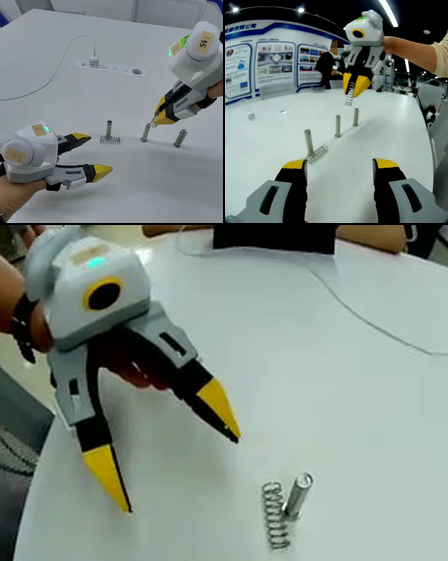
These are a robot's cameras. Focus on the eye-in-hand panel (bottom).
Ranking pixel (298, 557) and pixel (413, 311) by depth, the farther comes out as pixel (413, 311).
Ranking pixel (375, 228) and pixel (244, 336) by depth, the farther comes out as pixel (375, 228).
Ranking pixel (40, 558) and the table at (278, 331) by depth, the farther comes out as the table at (278, 331).
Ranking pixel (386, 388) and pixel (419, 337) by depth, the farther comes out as pixel (419, 337).
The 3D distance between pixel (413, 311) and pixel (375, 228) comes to 27.5 cm.
